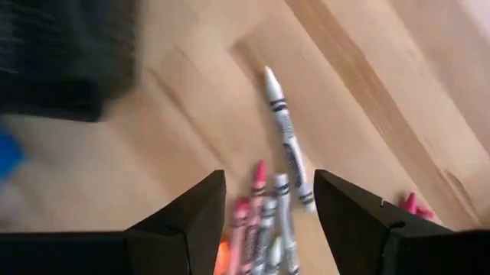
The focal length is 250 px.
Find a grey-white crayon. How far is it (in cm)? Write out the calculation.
Location: (272, 86)
Opposite edges: (266, 66), (310, 211)
Apparent size = √((310 - 266)² + (211 - 66)²) = 152 px
Real size ≈ 9.6 cm
Depth = focal length × real size / apparent size = 250 × 9.6 / 152 = 15.8 cm
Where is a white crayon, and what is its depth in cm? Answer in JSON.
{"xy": [276, 249], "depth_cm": 16.8}
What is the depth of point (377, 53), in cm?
14.2
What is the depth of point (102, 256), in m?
0.034
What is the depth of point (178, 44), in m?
0.149
